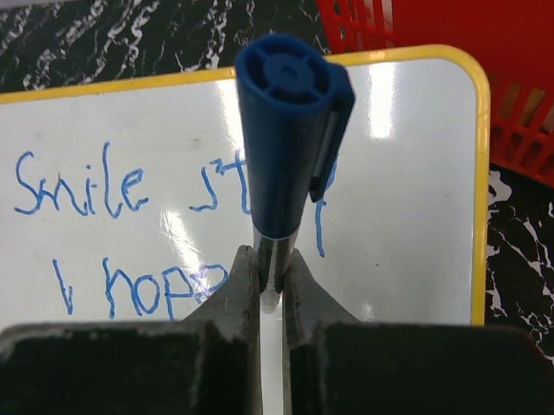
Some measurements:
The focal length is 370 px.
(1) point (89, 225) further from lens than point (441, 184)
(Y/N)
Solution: Y
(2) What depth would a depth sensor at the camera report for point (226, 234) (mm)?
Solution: Approximately 207 millimetres
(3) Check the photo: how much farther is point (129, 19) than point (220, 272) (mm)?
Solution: Approximately 371 millimetres
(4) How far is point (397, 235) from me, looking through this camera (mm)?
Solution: Approximately 186 millimetres
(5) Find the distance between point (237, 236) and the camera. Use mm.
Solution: Approximately 205 millimetres
